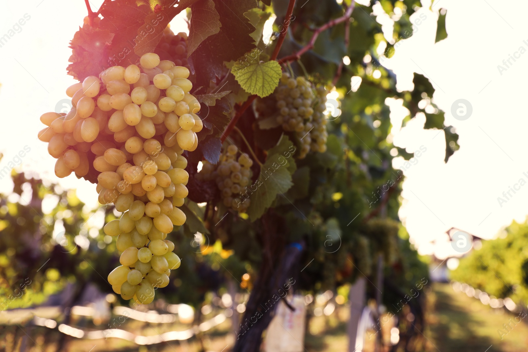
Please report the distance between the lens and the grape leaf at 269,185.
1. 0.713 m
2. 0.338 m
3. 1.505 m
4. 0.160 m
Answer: 1
